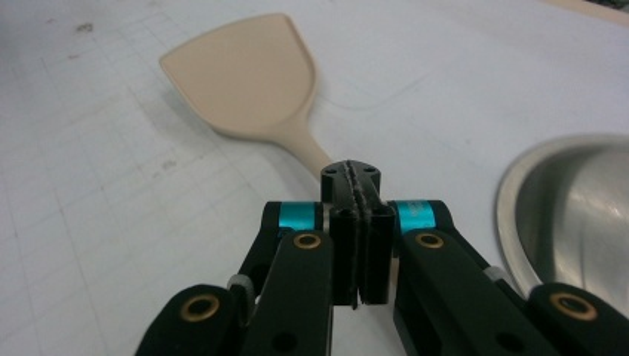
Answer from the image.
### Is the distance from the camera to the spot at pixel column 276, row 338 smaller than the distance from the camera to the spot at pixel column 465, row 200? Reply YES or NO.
YES

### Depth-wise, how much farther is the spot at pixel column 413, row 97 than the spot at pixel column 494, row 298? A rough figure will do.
17 centimeters

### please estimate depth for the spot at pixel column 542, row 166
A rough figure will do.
18 centimeters

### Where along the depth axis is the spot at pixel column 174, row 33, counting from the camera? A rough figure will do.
31 centimeters

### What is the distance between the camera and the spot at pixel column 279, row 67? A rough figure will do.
22 centimeters

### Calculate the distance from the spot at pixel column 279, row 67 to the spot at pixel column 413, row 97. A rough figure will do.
10 centimeters

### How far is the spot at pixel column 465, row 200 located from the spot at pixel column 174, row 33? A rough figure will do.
30 centimeters

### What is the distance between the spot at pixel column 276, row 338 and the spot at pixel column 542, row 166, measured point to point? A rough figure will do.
19 centimeters

